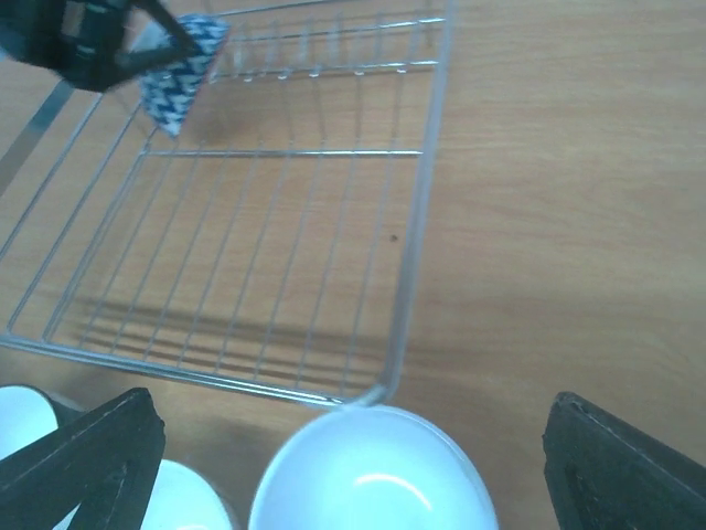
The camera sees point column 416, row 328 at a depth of 30 cm.
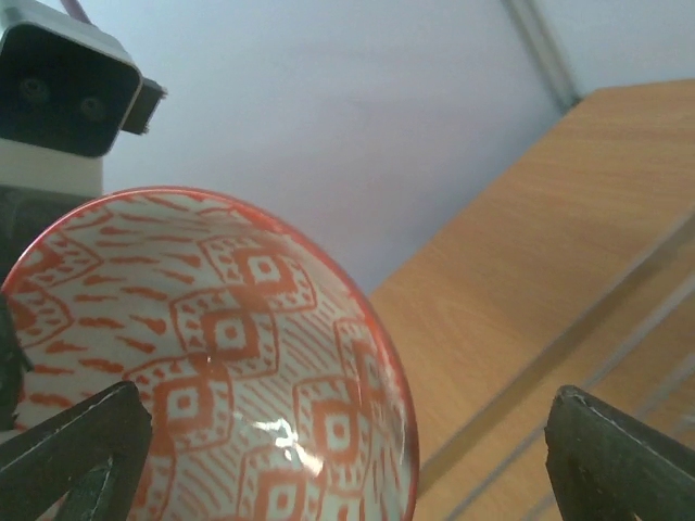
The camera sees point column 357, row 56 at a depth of 53 cm.
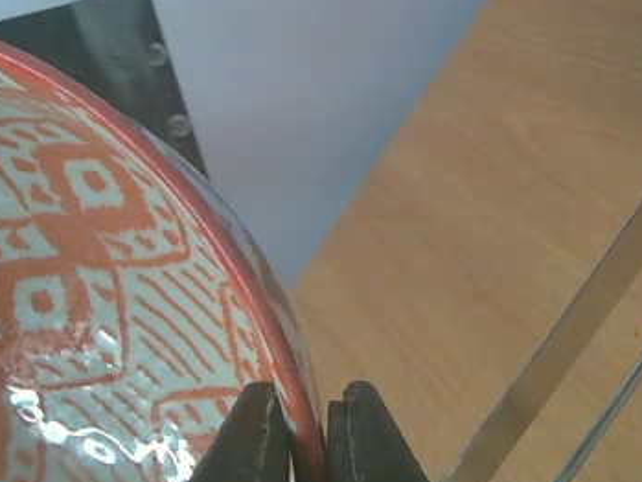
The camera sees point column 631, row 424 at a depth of 30 cm.
